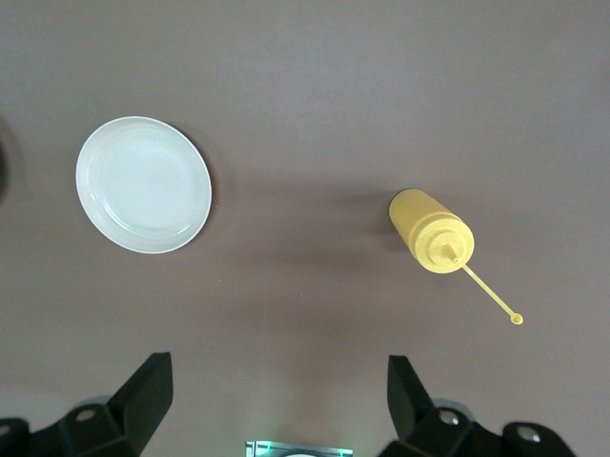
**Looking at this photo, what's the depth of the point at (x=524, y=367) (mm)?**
603mm

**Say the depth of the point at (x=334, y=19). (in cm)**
47.7cm

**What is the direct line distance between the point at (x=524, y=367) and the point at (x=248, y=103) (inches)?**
23.8in

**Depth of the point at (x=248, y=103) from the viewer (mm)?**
511mm

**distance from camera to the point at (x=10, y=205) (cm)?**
57.1cm

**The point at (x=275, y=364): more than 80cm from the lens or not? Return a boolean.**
False

